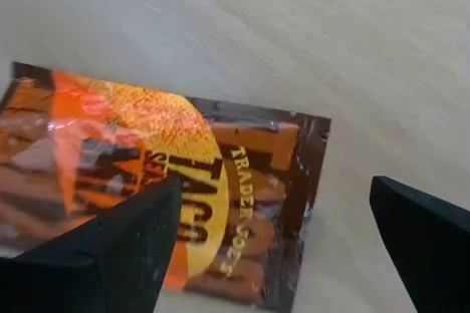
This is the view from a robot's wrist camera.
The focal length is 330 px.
[request] In the gripper's frame of reference, is the packet at (90, 136) up or down from the jaws' axis, and how much? Measure in cm.
[reply] 1.2 cm up
[request] Q: lateral offset of the packet at (90, 136) from the end effector's fingertips.
a. 6.8 cm left
b. 6.8 cm right
[reply] a.
[request] would 3.7 cm of forward travel leave the gripper short of the packet at (90, 136)
a. Yes
b. No
[reply] b.
